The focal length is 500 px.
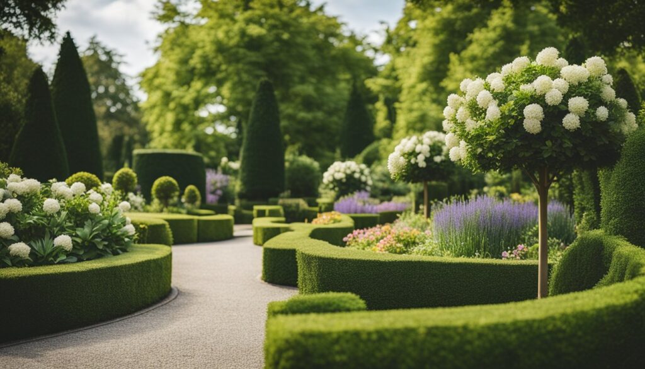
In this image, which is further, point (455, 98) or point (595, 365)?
point (455, 98)

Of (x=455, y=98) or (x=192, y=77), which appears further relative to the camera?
(x=192, y=77)

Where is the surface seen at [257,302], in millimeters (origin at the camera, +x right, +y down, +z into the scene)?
(-887, 1619, 6906)

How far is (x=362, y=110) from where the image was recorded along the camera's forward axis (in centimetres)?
3086

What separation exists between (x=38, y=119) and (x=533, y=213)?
12.2 m

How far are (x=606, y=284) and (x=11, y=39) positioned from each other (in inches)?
901

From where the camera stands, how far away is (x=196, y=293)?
7570 mm

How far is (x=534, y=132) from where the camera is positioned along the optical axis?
4.40 m

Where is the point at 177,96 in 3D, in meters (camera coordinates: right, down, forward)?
(-8.21, -5.01, 28.55)

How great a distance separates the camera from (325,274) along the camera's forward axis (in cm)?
580

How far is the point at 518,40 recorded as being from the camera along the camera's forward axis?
22.6 metres

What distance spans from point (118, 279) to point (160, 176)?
1485 centimetres

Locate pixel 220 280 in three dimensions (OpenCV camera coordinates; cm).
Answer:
(-174, 163, 858)

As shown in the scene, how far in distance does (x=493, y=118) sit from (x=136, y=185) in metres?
16.9

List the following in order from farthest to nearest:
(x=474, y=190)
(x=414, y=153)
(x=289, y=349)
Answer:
(x=474, y=190) → (x=414, y=153) → (x=289, y=349)

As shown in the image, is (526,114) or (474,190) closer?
(526,114)

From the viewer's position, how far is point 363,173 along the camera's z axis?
19.5m

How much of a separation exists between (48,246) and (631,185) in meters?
6.50

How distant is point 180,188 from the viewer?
68.2 feet

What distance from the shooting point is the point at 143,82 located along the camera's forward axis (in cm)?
3275

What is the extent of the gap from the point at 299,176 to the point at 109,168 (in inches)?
901

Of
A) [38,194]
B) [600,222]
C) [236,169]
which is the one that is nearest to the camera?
[600,222]

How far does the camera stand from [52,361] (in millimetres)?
4504
